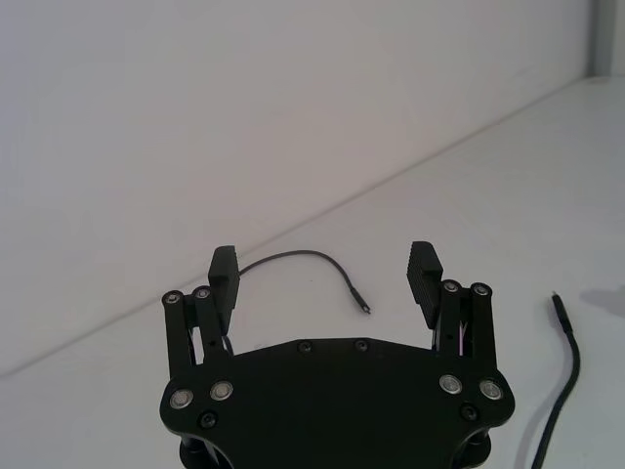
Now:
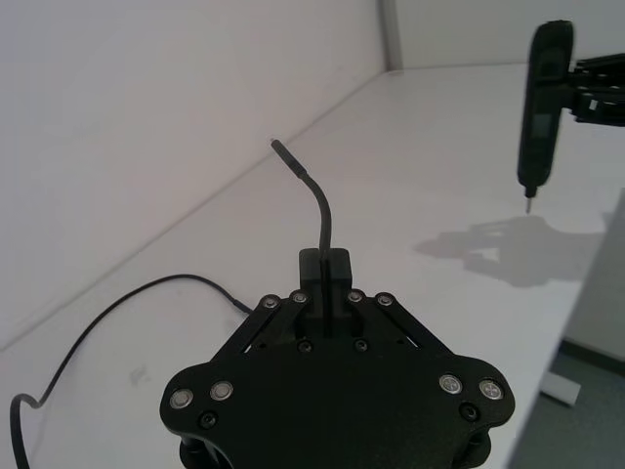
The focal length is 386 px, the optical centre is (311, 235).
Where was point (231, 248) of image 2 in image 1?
[363, 239]
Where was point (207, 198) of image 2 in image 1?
[352, 186]
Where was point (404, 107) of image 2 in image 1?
[600, 122]
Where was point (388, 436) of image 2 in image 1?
on the gripper
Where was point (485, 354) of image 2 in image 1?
out of view
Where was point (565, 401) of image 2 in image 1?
out of view
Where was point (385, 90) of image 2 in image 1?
[579, 99]
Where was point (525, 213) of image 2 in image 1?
out of view
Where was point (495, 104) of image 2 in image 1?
out of view
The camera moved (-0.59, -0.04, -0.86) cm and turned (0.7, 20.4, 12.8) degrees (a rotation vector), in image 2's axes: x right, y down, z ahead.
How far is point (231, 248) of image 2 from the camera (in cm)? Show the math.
In image 1: (363, 239)
Lens distortion: small
Corrected for the turn = (363, 239) rotated by (-0.7, -20.4, -12.8) degrees = (225, 248)
Shift in x = 225 - 231 = -6 px, too small to triangulate
Estimated depth ~ 49.7 cm
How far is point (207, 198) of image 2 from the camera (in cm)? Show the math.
In image 1: (352, 186)
Lens distortion: small
Corrected for the turn = (352, 186) rotated by (-0.7, -20.4, -12.8) degrees = (202, 197)
Shift in x = 202 - 207 = -5 px, too small to triangulate
Estimated depth ~ 62.9 cm
